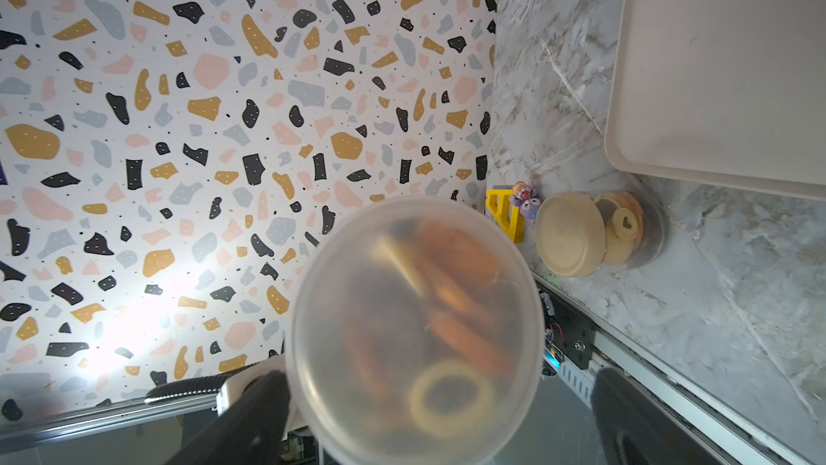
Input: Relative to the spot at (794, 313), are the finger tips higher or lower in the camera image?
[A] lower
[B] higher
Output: A
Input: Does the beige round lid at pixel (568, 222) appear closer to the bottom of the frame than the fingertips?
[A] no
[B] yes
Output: A
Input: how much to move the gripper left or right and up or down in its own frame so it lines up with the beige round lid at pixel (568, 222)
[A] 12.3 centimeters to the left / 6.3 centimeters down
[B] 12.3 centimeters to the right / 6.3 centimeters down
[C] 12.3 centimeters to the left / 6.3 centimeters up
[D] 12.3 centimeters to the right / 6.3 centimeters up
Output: B
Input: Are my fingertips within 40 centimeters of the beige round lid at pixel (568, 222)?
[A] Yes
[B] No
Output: A
